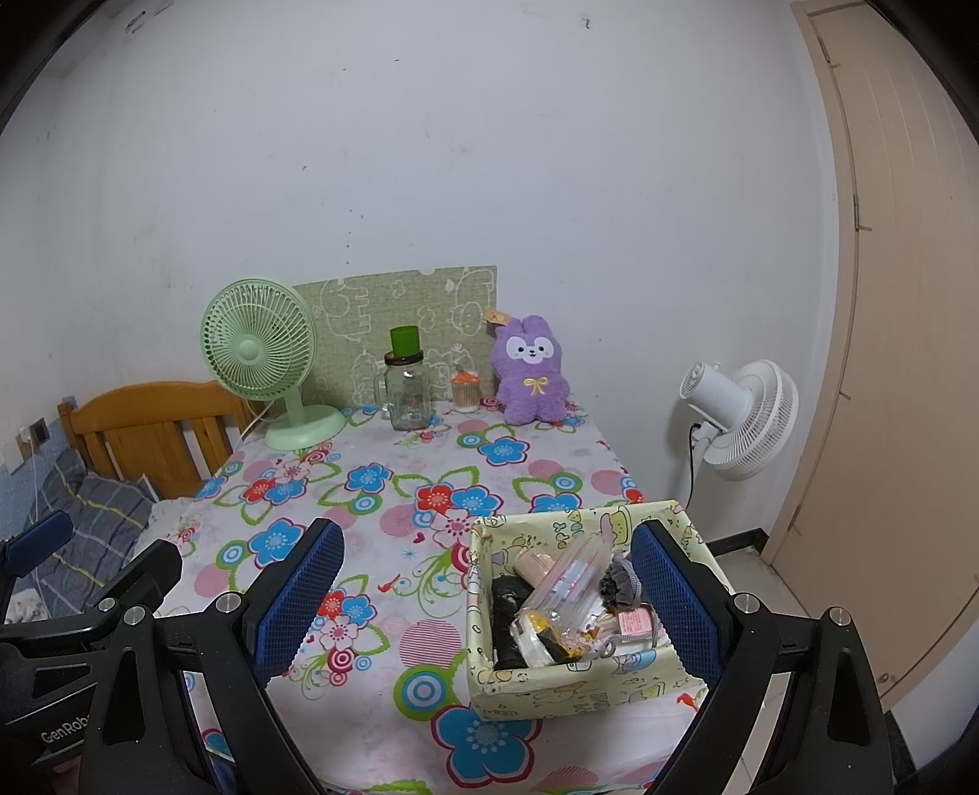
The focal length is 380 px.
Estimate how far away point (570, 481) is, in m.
0.526
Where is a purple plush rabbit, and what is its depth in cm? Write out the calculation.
Position in the image: (533, 372)
Edges: (496, 376), (560, 366)
Apparent span = √((560 - 496)² + (376 - 366)²) = 65 px
Actual span ≈ 12.3 cm
Distance = focal length · actual span / apparent span = 380 · 12.3 / 65 = 71.9 cm
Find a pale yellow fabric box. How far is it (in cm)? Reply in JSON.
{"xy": [569, 685], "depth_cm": 18.9}
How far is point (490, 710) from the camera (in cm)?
20.1
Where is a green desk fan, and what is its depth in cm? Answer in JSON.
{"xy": [262, 354], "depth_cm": 51.8}
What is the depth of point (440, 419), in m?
0.732
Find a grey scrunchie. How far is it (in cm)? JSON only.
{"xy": [621, 580], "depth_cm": 24.7}
